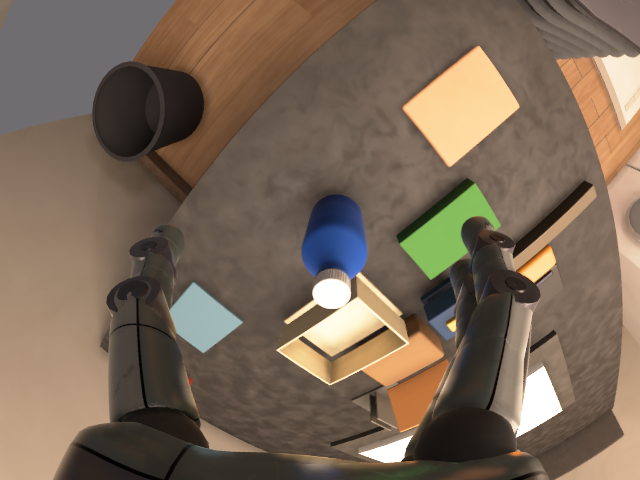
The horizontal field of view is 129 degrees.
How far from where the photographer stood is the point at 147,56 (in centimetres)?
104.5

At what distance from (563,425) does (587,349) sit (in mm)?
631

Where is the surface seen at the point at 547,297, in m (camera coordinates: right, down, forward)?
(0.426, 0.108, 0.407)

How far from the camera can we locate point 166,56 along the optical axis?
1.050 m

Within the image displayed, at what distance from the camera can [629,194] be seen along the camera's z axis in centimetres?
93.2

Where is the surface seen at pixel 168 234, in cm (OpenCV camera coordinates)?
(-6.9, -0.3, 11.8)

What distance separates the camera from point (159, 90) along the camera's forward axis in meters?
0.794

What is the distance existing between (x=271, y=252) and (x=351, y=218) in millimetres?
161

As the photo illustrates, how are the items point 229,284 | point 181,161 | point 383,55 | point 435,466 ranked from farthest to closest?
1. point 181,161
2. point 229,284
3. point 383,55
4. point 435,466

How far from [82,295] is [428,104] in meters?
0.986

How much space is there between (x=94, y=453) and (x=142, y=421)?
0.062ft

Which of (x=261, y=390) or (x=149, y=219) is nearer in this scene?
(x=261, y=390)

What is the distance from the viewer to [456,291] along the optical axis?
0.118 meters

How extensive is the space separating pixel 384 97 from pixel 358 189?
0.124 m

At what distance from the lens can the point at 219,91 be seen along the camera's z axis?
3.715 ft

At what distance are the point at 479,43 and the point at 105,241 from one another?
116.1 cm

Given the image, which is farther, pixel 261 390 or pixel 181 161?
pixel 181 161

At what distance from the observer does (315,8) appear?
940 mm

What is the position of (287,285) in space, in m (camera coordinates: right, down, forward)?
(-0.051, 0.072, 0.443)

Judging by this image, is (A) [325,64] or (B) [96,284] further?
(B) [96,284]

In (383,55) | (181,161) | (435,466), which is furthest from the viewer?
(181,161)

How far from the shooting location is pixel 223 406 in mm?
651

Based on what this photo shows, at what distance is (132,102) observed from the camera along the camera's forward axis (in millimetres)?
1039
